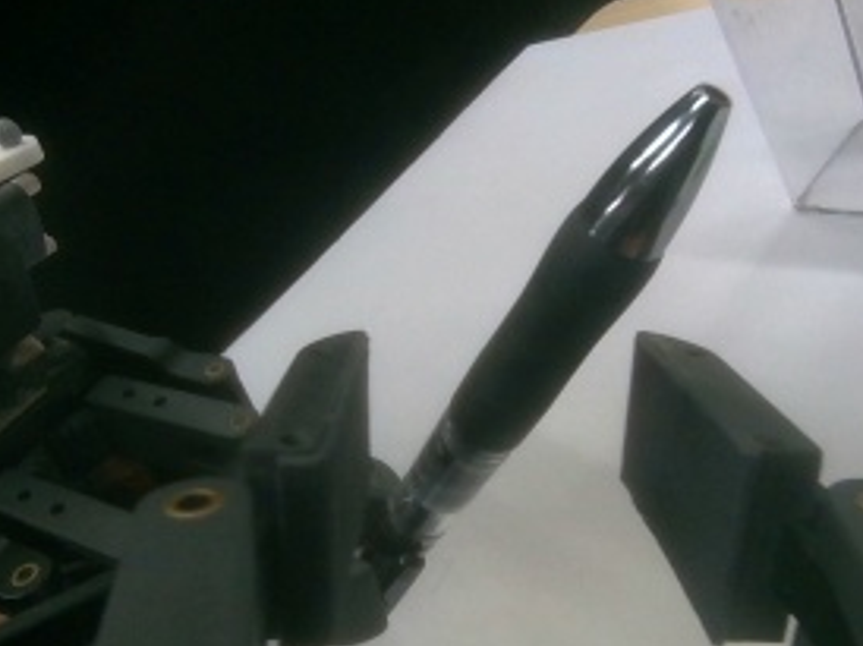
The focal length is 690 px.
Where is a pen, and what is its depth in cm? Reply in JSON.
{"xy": [596, 266], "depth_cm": 7.9}
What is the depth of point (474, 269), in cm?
38.8
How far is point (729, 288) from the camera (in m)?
0.264
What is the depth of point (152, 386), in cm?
17.5
